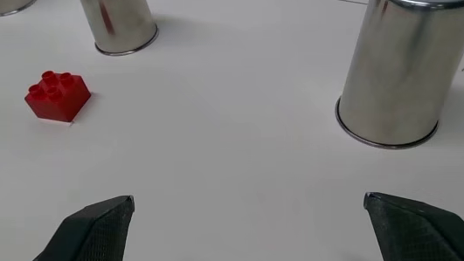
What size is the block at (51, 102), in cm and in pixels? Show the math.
True size ≈ 3.9 cm
Endpoints: (40, 118), (72, 75)
Size in pixels = sqrt((72 - 40)^2 + (118 - 75)^2) = 54 px
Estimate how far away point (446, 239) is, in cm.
6.9
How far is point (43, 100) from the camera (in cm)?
23.0
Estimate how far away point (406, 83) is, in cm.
16.7
